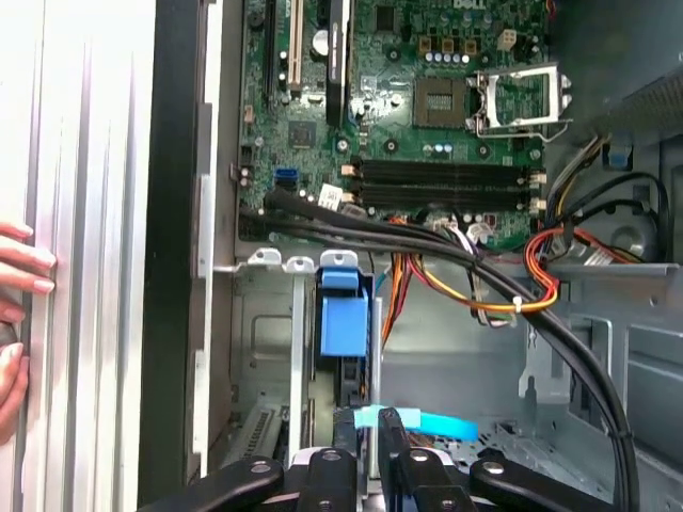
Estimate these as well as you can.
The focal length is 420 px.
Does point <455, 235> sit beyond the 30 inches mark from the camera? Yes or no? no
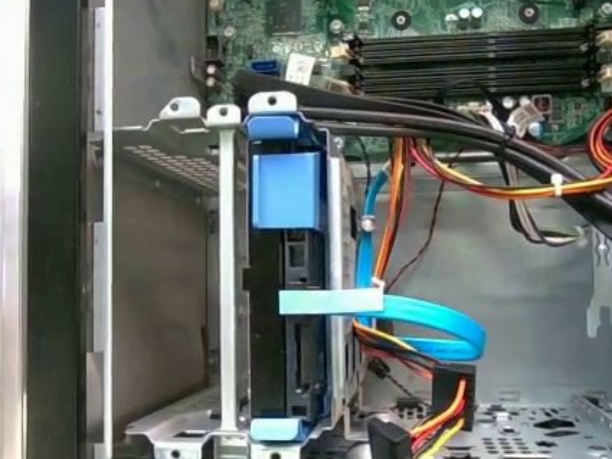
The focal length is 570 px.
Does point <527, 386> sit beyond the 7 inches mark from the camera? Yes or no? yes
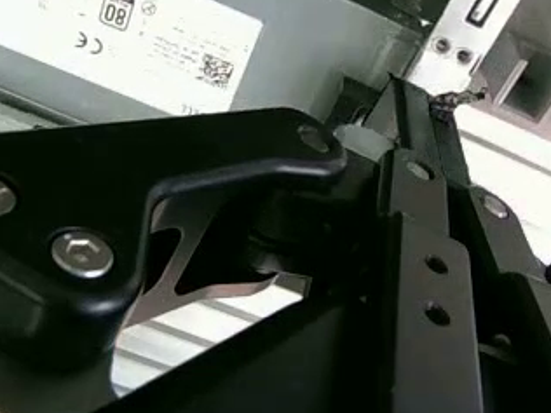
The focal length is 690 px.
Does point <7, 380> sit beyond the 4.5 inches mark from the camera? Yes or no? no
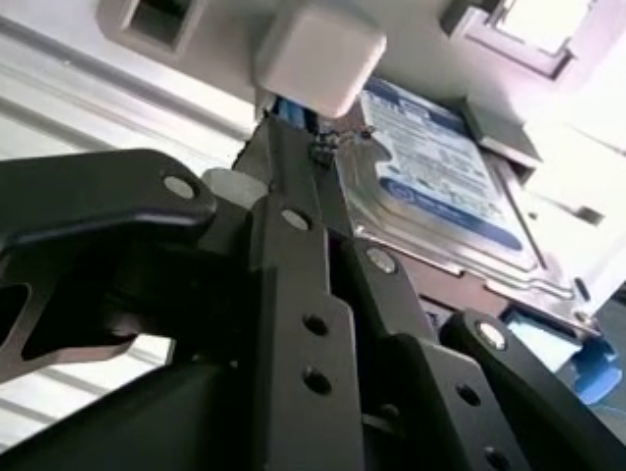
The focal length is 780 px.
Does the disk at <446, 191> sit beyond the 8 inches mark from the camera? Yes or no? yes
